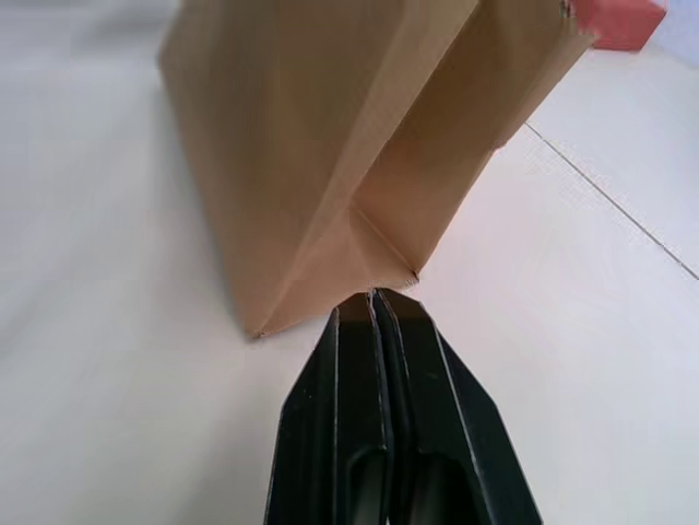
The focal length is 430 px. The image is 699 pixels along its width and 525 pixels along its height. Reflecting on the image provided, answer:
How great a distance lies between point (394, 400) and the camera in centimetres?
6.3

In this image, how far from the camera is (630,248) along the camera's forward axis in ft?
0.94

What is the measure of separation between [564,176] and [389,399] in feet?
1.05

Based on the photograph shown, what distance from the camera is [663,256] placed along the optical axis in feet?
0.95

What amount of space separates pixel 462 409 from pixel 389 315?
0.02 meters

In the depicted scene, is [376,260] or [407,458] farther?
[376,260]

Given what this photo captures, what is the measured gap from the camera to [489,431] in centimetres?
6.0

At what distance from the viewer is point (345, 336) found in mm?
74

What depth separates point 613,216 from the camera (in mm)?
307

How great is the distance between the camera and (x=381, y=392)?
64 millimetres

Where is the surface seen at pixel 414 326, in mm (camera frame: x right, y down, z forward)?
(12, 11, 74)

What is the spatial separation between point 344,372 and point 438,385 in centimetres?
1.4

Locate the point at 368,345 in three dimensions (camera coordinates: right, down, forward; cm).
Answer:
(0.4, 1.4, 7.2)

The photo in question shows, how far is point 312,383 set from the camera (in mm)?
67

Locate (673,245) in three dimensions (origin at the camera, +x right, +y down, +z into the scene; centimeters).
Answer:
(23.1, -1.1, 29.9)

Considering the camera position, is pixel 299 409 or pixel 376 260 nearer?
pixel 299 409

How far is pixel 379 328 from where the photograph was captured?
0.254ft
